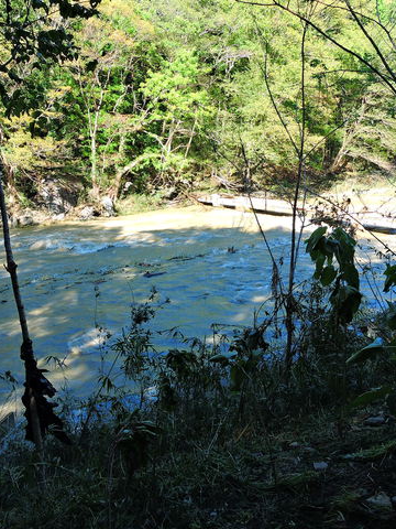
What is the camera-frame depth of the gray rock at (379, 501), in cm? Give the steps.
Opposite edges: (366, 501), (392, 502)
Physical span across the line of sight ≈ 8.1 cm
Span in the image = √((392 - 366)² + (502 - 501)²) = 26 px
Focal length ≈ 490 px
Distance from the camera = focal length × physical span / span in the image = 490 × 8.1 / 26 = 152.7 cm
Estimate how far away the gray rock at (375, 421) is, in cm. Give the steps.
Opposite edges: (364, 423), (386, 419)
Physical span across the line of sight ≈ 9.9 cm
Span in the image = √((386 - 364)² + (423 - 419)²) = 22 px
Distance from the camera = focal length × physical span / span in the image = 490 × 9.9 / 22 = 220.5 cm
